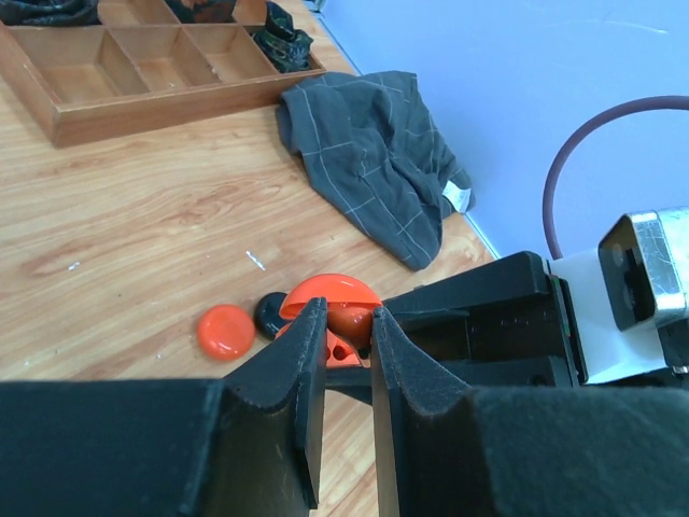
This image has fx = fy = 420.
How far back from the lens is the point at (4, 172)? Roughly 0.33 m from the viewpoint.
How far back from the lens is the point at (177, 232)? Roughly 0.39 m from the viewpoint.
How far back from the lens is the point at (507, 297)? Roughly 0.19 m from the viewpoint.
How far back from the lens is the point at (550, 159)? Roughly 0.66 m from the viewpoint.
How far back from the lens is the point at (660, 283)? Roughly 0.15 m from the viewpoint.
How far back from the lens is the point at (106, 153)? Roughly 0.39 m from the viewpoint.
